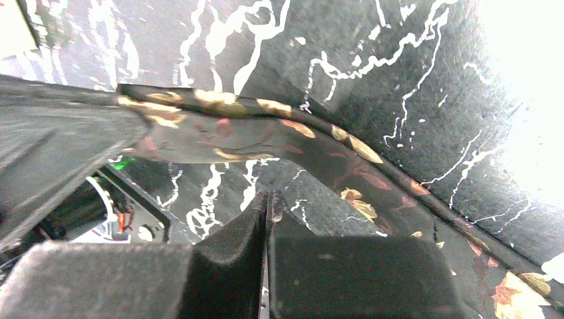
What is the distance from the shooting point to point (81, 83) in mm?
272

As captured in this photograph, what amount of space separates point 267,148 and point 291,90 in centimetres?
4.0

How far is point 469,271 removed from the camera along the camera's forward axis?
14.4 centimetres

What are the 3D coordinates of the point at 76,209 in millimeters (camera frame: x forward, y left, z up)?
(290, 209, -47)

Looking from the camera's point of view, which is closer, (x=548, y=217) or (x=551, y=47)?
(x=551, y=47)

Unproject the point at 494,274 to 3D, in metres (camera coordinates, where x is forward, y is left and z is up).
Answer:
(0.142, -0.105, -0.056)

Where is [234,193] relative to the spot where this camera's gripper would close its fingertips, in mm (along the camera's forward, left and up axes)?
(81, 30, -7)

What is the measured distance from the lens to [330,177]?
0.160 meters

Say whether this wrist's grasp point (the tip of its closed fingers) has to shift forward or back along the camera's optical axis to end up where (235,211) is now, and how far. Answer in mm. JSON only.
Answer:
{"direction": "forward", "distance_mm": 89}

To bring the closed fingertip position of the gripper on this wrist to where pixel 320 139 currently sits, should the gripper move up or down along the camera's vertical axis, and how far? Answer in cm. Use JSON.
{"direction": "up", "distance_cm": 2.9}

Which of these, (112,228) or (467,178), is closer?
(467,178)

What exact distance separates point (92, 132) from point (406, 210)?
0.151 meters

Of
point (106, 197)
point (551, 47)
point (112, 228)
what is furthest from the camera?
point (112, 228)

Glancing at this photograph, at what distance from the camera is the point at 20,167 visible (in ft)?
0.358

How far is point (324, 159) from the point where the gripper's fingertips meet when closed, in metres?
0.037

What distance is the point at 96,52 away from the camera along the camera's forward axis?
0.793 feet

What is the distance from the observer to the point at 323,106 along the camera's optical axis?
16.2 centimetres

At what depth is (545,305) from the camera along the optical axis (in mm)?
142

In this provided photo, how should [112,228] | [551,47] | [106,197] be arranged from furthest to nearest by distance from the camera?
[112,228]
[106,197]
[551,47]

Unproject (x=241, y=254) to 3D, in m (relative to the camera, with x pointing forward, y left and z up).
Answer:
(0.071, 0.010, -0.023)

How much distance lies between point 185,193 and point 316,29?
0.605 feet

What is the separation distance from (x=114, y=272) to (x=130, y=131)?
0.111m

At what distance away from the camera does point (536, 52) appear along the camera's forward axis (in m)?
0.110

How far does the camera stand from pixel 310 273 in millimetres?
32

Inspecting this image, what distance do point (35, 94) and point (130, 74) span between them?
0.133 m

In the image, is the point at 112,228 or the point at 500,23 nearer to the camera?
the point at 500,23

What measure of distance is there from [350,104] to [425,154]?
47 mm
